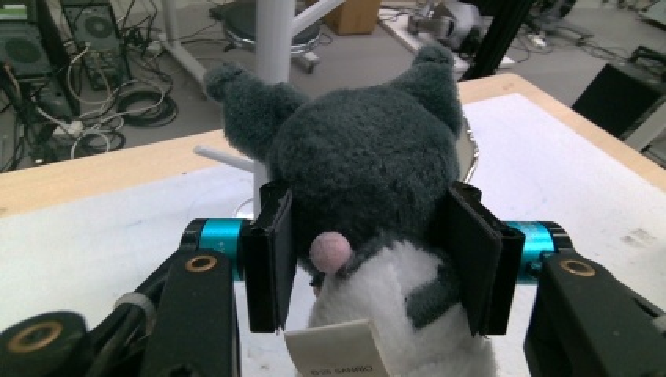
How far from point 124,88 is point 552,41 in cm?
309.5

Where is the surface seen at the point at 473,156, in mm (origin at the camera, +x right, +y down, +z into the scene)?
(132, -31, 321)

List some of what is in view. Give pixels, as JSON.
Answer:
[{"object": "toy", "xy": [365, 157]}]

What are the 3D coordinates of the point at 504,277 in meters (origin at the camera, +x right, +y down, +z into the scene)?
(0.036, 0.018, 0.070)

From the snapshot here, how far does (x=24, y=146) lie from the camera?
1.117m

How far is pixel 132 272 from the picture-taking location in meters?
0.275

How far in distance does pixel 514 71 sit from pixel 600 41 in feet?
4.769

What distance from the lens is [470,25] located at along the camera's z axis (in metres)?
2.074

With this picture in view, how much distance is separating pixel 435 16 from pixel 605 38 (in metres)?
1.973

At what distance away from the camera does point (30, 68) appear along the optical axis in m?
1.090

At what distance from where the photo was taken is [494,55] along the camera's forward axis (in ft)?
4.467

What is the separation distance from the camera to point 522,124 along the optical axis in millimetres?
545

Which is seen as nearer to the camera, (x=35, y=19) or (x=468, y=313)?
(x=468, y=313)

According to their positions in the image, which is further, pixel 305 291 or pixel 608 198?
pixel 608 198

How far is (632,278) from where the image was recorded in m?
0.367

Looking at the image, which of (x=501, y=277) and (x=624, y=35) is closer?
(x=501, y=277)

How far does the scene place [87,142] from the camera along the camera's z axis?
1178 millimetres

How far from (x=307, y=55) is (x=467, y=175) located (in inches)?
62.08
